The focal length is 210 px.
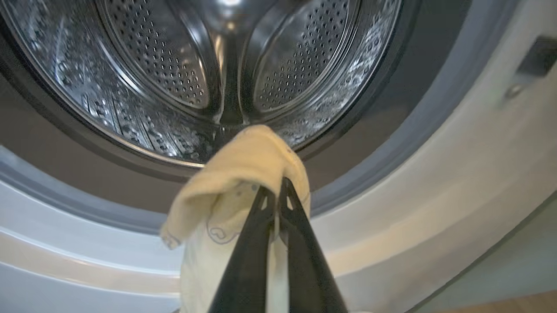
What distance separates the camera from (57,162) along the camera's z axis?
0.470 feet

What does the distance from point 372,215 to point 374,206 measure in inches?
0.41

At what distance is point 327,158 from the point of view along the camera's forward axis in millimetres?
182

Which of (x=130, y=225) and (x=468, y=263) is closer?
(x=130, y=225)

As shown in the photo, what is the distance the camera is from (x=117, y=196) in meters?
0.15

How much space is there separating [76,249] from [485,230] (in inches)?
14.19

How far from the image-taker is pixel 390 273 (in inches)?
8.50

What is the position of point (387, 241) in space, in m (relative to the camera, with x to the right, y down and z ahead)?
(0.095, 0.078, 0.182)

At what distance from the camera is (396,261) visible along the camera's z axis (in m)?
0.20

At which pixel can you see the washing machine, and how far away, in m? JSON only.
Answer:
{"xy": [435, 196], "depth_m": 0.159}

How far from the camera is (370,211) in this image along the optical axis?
0.560 feet

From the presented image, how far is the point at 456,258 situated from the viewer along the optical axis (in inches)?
8.42

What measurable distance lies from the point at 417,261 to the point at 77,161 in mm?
314

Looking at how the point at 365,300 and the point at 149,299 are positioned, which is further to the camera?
the point at 365,300

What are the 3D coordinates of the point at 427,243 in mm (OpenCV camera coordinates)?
(132, 81, 183)

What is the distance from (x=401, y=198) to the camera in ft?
0.53

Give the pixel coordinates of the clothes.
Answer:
(243, 164)

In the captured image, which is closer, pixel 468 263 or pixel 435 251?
pixel 435 251

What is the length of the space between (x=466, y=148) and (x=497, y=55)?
60mm
